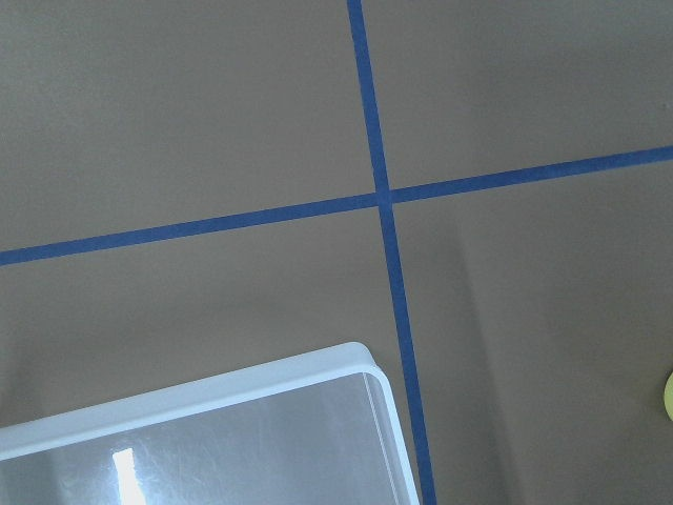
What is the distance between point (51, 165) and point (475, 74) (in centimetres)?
31.3

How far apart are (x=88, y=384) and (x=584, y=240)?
1.231 feet

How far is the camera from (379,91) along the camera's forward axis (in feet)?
1.138

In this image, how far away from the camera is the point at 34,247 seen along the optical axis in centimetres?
35.9

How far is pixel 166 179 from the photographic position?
1.162 feet

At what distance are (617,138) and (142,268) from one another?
1.155 feet

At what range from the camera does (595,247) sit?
0.347m

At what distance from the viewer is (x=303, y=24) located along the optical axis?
1.137 feet

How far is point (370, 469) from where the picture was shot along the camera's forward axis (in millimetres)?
358

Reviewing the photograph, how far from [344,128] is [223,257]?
0.127m

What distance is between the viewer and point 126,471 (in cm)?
36.2

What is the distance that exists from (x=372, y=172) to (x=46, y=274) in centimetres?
25.1

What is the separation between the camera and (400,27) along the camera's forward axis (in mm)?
345

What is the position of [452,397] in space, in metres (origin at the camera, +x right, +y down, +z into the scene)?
(0.084, 0.103, 0.355)

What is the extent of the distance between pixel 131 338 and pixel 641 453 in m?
0.381

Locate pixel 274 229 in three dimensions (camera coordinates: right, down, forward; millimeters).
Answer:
(-45, -18, 354)

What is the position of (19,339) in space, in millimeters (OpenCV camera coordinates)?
(-236, 62, 363)

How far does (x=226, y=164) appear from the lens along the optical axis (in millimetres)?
352
